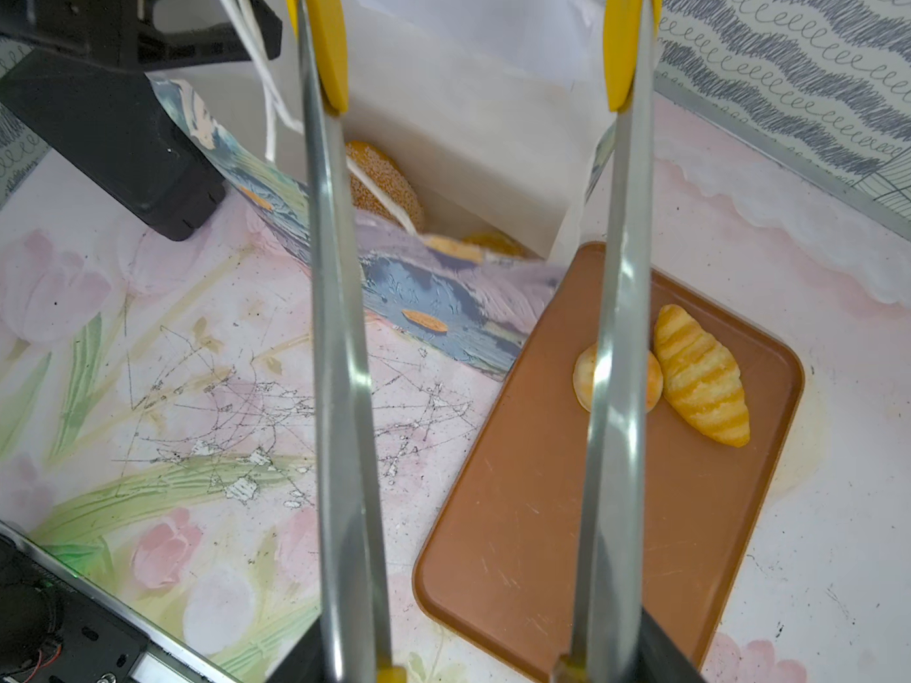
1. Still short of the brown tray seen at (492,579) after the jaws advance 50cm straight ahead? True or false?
false
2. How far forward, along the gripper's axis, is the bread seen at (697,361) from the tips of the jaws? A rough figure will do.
31cm
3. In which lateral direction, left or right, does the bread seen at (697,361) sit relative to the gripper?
right
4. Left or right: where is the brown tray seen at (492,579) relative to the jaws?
right
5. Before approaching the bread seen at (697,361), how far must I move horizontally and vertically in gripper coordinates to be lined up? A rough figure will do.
20cm right, then 8cm down
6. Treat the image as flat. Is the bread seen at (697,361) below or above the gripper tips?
above
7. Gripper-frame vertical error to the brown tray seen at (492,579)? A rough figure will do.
25cm down
